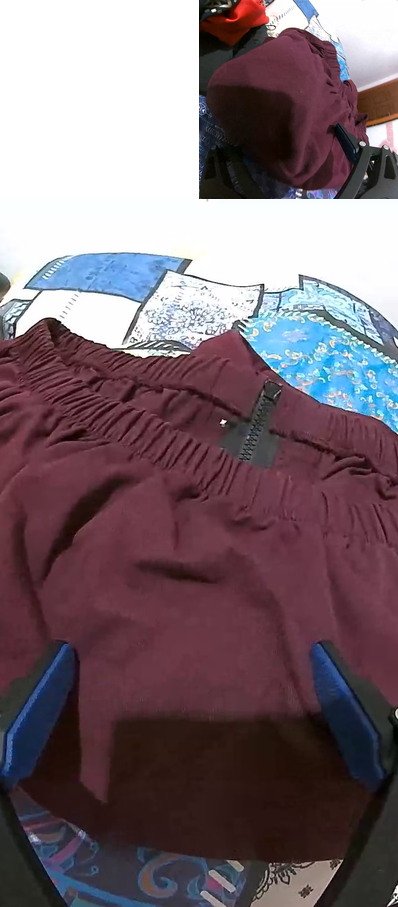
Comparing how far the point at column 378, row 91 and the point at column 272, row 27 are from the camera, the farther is the point at column 378, row 91.
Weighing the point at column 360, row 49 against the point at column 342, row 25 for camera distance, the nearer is the point at column 342, row 25.
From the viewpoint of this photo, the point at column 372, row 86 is 158.0cm away.
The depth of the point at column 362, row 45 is 97.1cm.
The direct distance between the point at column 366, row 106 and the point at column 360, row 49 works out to 113.0cm.
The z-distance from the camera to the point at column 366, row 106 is 156.5cm.
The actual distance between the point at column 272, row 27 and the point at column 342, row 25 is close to 112.3cm.
